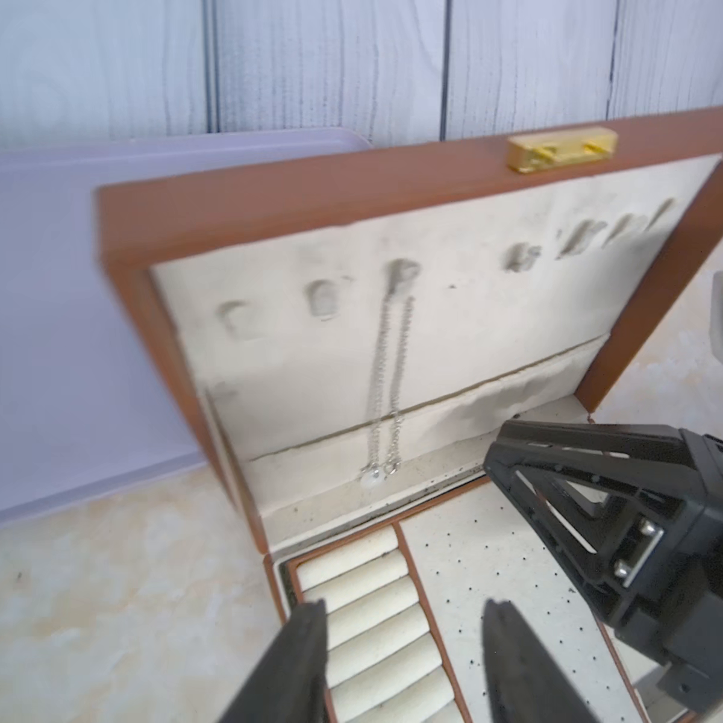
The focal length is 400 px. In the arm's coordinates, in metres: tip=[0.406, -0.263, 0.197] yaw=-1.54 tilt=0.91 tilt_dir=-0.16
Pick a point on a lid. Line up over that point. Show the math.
Lid: pixel (268, 277)
Spot straight below the gripper: (336, 593)
Gap right in the image ≈ -0.037 m
Gap up in the image ≈ 0.078 m
Image right, in the arm's axes = (cos(yaw), sin(yaw)) = (cos(-1.54), sin(-1.54)) = (0.031, -1.000)
Image up, in the arm's axes = (-sin(yaw), cos(yaw)) = (1.000, 0.031)
Move = gap right · image right + gap up · image up = -0.037 · (0.031, -1.000) + 0.078 · (1.000, 0.031) = (0.077, 0.039) m
Goal = tip + move = (0.406, -0.263) + (0.077, 0.039) = (0.483, -0.224) m
Distance to move = √(0.077² + 0.039²) = 0.086 m
Already lined up (within 0.02 m)? 0.086 ≥ 0.02, so no
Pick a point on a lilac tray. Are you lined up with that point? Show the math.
Lilac tray: pixel (11, 413)
Spot straight below the gripper: (336, 593)
Gap right in the image ≈ -0.198 m
Gap up in the image ≈ 0.095 m
Image right, in the arm's axes = (cos(yaw), sin(yaw)) = (cos(-1.54), sin(-1.54)) = (0.031, -1.000)
Image up, in the arm's axes = (-sin(yaw), cos(yaw)) = (1.000, 0.031)
Move = gap right · image right + gap up · image up = -0.198 · (0.031, -1.000) + 0.095 · (1.000, 0.031) = (0.089, 0.201) m
Goal = tip + move = (0.406, -0.263) + (0.089, 0.201) = (0.495, -0.062) m
Distance to move = √(0.089² + 0.201²) = 0.220 m
Lined up (within 0.02 m)? 0.220 ≥ 0.02, so no
